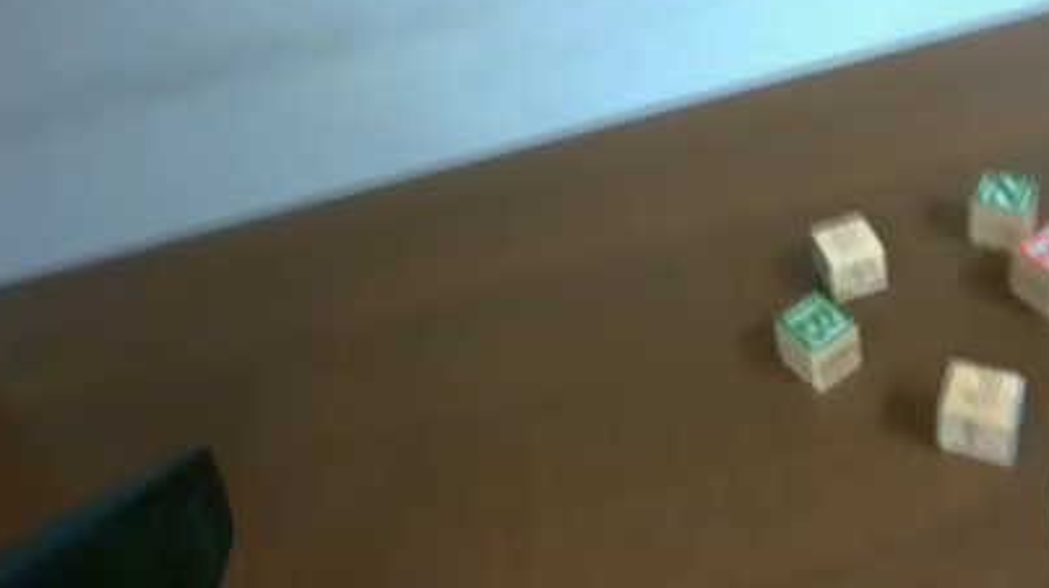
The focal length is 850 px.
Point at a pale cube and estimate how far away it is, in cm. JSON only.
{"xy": [985, 391], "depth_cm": 37.5}
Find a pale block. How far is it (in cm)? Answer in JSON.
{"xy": [849, 261], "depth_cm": 45.4}
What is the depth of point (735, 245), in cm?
52.5
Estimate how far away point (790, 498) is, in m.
0.390
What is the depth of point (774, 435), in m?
0.417
